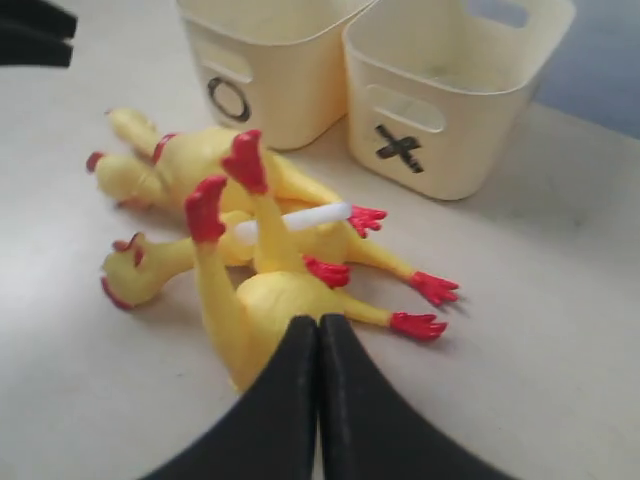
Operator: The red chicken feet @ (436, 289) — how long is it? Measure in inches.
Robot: 1.7in or so.
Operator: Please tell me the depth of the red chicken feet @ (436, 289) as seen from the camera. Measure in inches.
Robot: I'd say 17.1in.
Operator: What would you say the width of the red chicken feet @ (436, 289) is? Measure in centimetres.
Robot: 2.2cm
